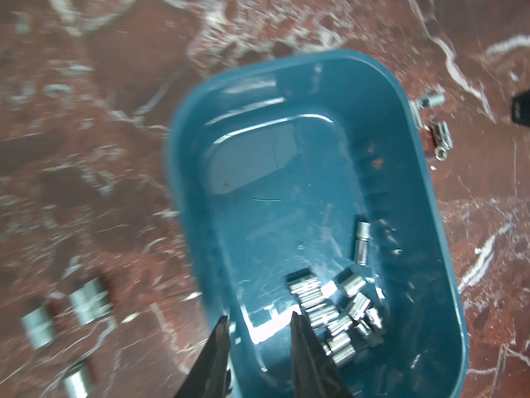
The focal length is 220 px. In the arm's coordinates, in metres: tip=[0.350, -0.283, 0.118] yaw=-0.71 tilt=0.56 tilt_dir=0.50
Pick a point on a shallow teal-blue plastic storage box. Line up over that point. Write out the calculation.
Shallow teal-blue plastic storage box: pixel (293, 151)
Spot straight below the gripper: (237, 268)
Gap right in the image ≈ 0.051 m
Gap up in the image ≈ 0.095 m
Image right, in the arm's axes = (cos(yaw), sin(yaw)) = (cos(-0.71), sin(-0.71)) = (0.758, -0.652)
Image up, in the arm's axes = (-sin(yaw), cos(yaw)) = (0.652, 0.758)
Move = gap right · image right + gap up · image up = 0.051 · (0.758, -0.652) + 0.095 · (0.652, 0.758) = (0.101, 0.039) m
Target = tip + move = (0.350, -0.283) + (0.101, 0.039) = (0.451, -0.244) m
Length of the move = √(0.101² + 0.039²) = 0.108 m
Lined up before the move (within 0.02 m)? 0.108 ≥ 0.02, so no
